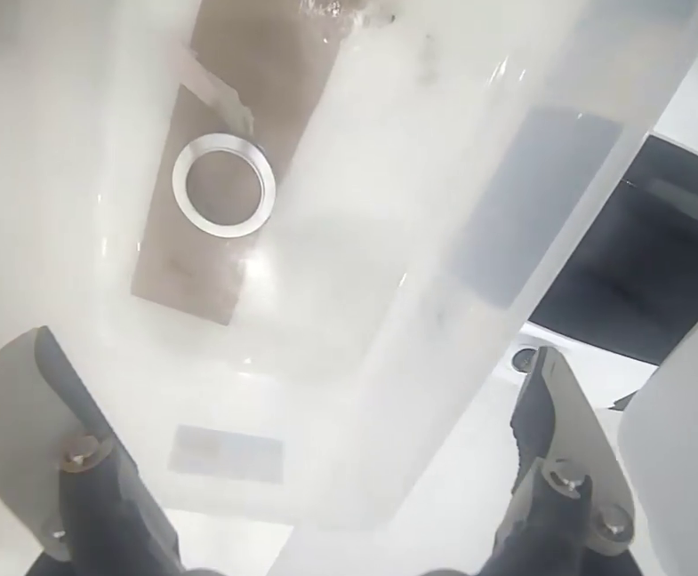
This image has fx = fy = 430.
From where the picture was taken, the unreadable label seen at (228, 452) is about 8.8 inches away.
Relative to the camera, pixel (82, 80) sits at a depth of 7.8 inches.
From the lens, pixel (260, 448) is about 9.2 inches away.
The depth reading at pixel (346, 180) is 9.1 inches.
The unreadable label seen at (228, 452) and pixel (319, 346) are 3.4 inches apart.
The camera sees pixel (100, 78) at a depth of 7.8 inches.
